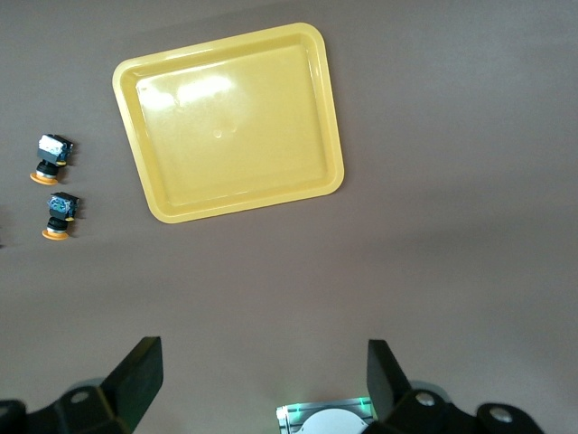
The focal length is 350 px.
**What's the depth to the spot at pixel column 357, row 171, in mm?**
599

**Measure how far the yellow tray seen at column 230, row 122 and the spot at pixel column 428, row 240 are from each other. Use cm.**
40.3

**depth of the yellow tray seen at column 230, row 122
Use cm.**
58.2

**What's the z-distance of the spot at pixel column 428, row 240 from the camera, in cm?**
62.6

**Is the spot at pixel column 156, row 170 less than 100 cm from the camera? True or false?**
True.

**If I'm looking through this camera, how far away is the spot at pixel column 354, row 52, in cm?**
55.1

